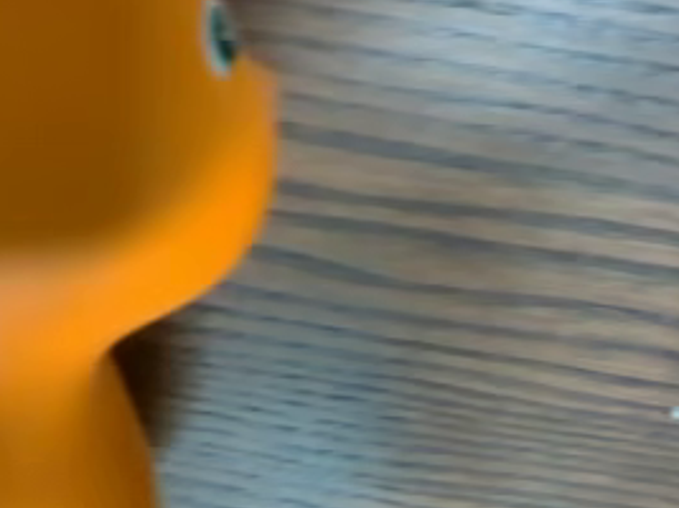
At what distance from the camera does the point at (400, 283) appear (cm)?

15.0 cm.

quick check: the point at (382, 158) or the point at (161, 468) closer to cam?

The point at (382, 158).

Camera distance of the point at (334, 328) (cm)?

15.3 cm.

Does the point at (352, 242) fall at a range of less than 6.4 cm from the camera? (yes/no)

No.

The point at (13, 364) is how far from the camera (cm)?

9.7 cm.

